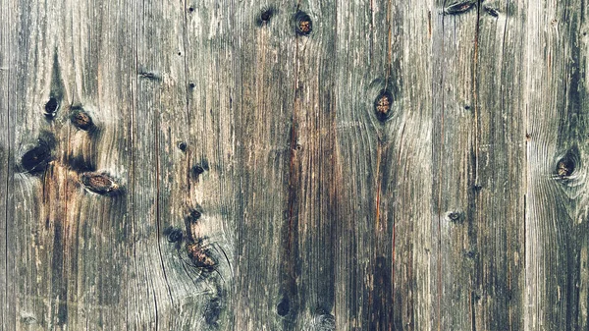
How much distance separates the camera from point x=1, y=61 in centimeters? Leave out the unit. 80.6
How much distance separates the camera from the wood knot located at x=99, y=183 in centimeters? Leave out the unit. 80.6
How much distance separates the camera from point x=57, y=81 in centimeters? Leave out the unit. 80.4
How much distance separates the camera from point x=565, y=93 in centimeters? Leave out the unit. 80.7
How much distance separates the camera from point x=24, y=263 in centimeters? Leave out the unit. 81.0
